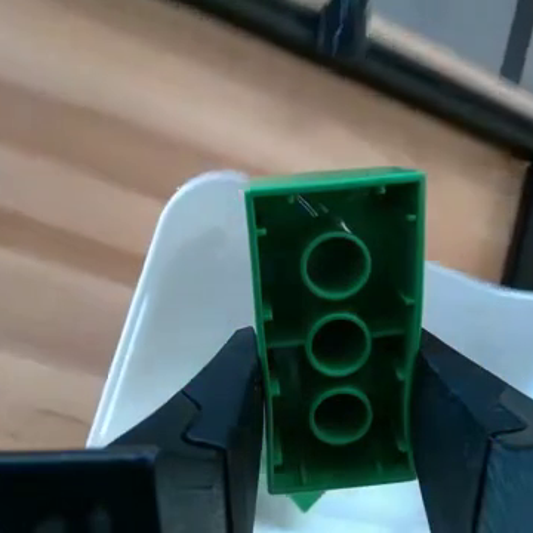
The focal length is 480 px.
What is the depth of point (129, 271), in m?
0.232
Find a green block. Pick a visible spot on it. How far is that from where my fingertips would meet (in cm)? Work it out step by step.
Where the fingertips would meet: pixel (330, 349), depth ≈ 10.9 cm
Green block: pixel (335, 221), depth ≈ 9.1 cm
Ahead = object depth − fingertip depth = 9.1 − 10.9 = -1.8 cm
Right of the fingertips ≈ -0.1 cm
Down from the fingertips ≈ -2.7 cm
Straight-line distance = √(ahead² + right² + down²) = √((-1.8)² + (-0.1)² + (-2.7)²) = 3.2 cm
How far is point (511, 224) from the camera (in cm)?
29.1
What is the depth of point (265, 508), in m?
0.242
